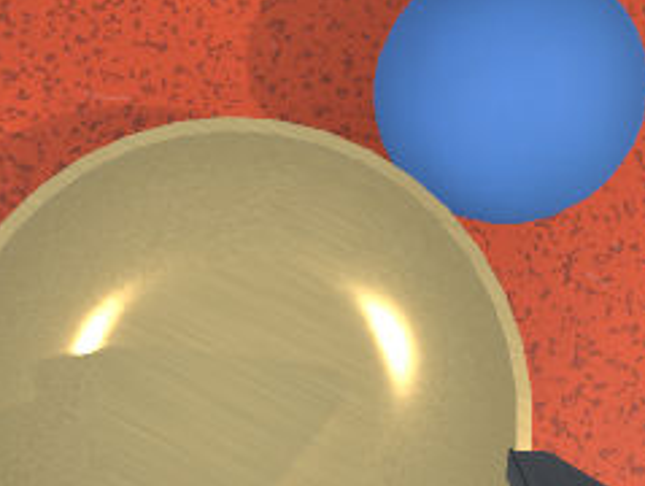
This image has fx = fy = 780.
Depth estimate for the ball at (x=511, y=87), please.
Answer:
~14.3 centimetres
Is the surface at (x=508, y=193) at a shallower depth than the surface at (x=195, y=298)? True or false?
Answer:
true
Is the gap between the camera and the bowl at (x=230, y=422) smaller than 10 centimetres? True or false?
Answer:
false
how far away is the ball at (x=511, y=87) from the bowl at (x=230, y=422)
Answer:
~9.4 centimetres
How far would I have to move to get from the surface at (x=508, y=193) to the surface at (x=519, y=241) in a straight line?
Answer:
~4.4 centimetres
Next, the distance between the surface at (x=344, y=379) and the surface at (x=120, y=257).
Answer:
~5.8 centimetres
